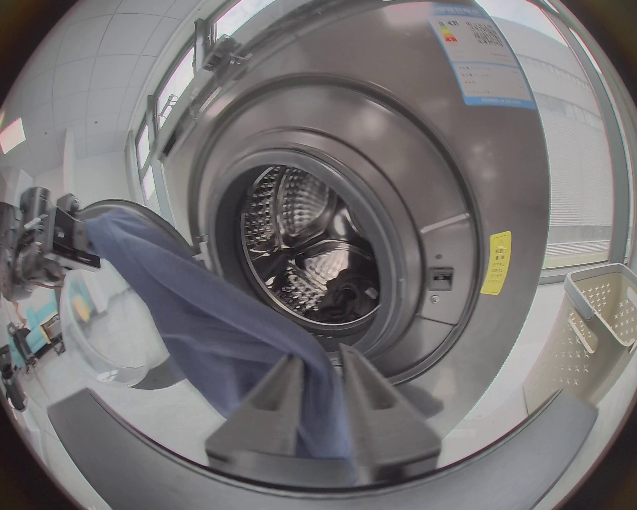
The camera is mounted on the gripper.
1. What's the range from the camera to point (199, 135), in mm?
Roughly 199 mm from the viewpoint.
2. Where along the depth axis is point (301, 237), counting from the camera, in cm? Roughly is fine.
Around 54 cm.
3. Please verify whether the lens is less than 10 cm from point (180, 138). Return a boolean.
false
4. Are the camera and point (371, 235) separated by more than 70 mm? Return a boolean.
true
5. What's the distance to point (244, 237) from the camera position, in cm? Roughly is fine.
It's roughly 33 cm from the lens.
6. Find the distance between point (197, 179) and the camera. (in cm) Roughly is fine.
I'd say 24 cm.
